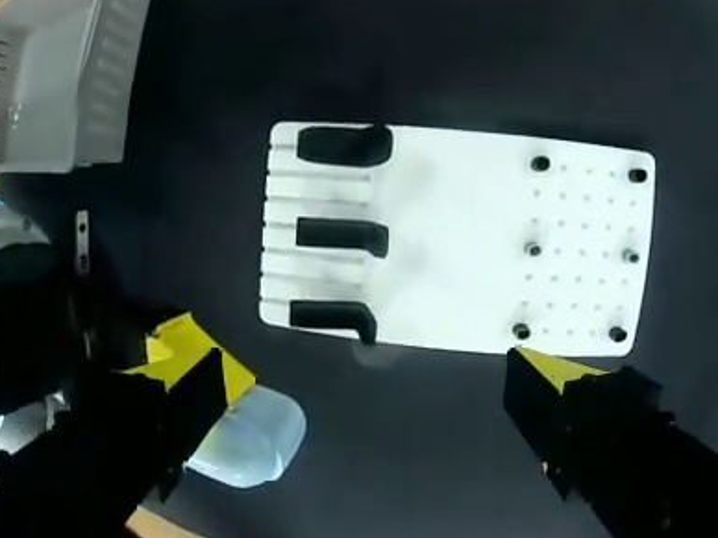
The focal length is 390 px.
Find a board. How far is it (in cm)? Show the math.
Pixel: (459, 183)
Endpoints: (446, 348), (465, 131)
Apparent size = sqrt((465 - 446)^2 + (348 - 131)^2) = 218 px
Real size ≈ 15.7 cm
Depth = focal length * real size / apparent size = 390 * 15.7 / 218 = 28.1 cm
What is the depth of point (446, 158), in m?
0.27
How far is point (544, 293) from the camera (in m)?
0.26
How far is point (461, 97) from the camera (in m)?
0.27
